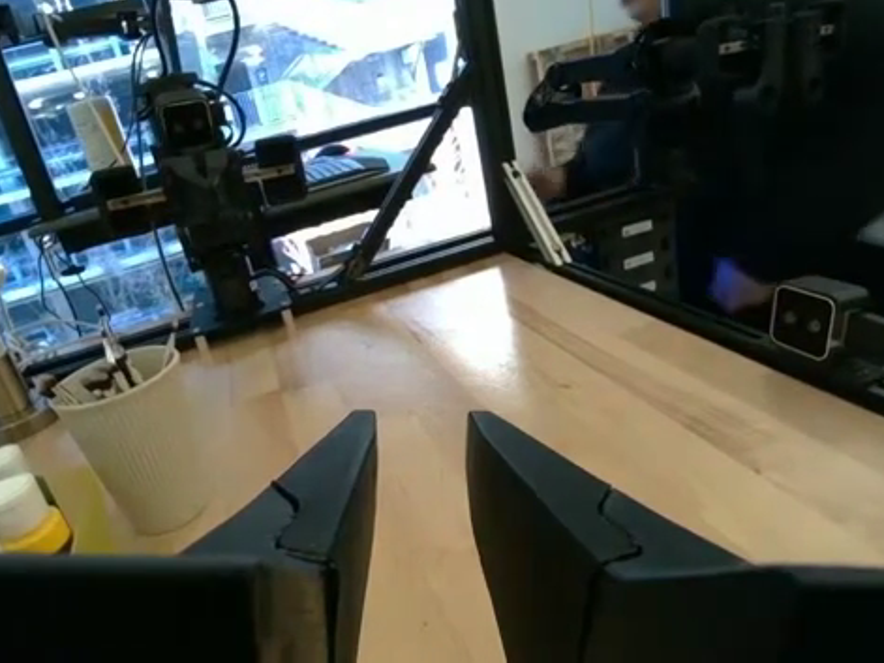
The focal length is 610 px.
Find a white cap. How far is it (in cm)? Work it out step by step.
Position in the image: (12, 504)
Opposite edges: (0, 481), (26, 533)
Size in the image = √((26 − 0)² + (533 − 481)²) = 58 px
Physical size ≈ 2.9 cm
Distance from the camera = focal length × physical size ÷ size in the image = 610 × 2.9 ÷ 58 = 30.5 cm
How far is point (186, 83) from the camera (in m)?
0.60
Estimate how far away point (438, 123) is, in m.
0.75
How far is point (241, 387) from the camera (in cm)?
60.4
